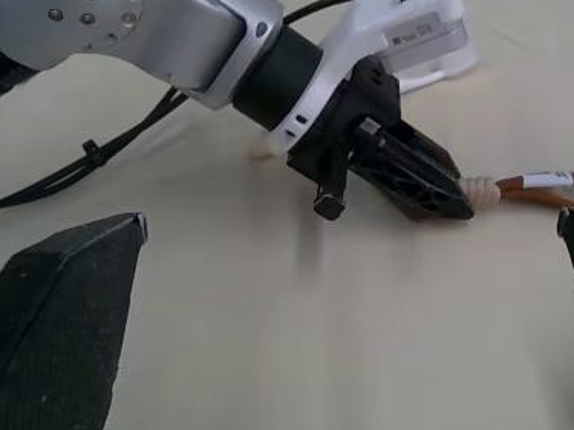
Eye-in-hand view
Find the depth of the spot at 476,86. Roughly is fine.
42 centimetres
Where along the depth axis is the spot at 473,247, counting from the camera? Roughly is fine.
31 centimetres
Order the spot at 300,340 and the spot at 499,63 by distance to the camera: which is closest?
the spot at 300,340
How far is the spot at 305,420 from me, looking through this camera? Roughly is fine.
27 centimetres
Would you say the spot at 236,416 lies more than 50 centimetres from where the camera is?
nope
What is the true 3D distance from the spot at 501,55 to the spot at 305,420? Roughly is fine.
32 centimetres
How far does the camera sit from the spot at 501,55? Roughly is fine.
44 centimetres
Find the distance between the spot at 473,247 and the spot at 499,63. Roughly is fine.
19 centimetres
